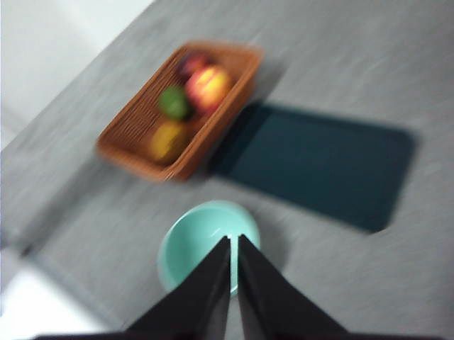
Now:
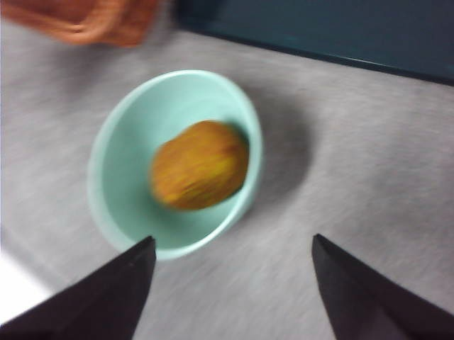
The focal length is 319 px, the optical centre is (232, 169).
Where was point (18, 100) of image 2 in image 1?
[96, 204]
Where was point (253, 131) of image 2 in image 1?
[255, 240]
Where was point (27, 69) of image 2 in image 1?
[105, 184]
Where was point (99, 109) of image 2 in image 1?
[155, 216]
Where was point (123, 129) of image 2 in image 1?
[179, 232]
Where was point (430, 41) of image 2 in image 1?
[350, 202]
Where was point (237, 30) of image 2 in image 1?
[248, 180]
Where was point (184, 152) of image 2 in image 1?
hidden
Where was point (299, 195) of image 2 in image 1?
hidden
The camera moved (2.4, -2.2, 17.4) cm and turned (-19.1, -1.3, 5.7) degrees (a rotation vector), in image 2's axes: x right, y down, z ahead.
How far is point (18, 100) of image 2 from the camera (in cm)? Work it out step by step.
Match in image 1: (96, 204)
Lens distortion: small
With the camera's turn undone = (96, 204) rotated by (19.1, 1.3, -5.7) degrees = (102, 110)
Disparity in x = 102 − 18 = 84 px
Pixels from centre = 102 − 232 = -130 px
Depth = (focal length × move right − pixels from centre × move ahead) ÷ disparity = (319 × 2.4 − (-130) × 17.4) ÷ 84 = (765.6 − (-2262)) ÷ 84 = 3027.6 ÷ 84 = 36.0 cm
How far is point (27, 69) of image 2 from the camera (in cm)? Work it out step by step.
Match in image 1: (105, 184)
Lens distortion: small
With the camera's turn undone = (105, 184) rotated by (19.1, 1.3, -5.7) degrees = (106, 88)
Disparity in x = 106 − 27 = 79 px
Pixels from centre = 106 − 232 = -126 px
Depth = (focal length × move right − pixels from centre × move ahead) ÷ disparity = (319 × 2.4 − (-126) × 17.4) ÷ 79 = (765.6 − (-2192.4)) ÷ 79 = 2958 ÷ 79 = 37.4 cm
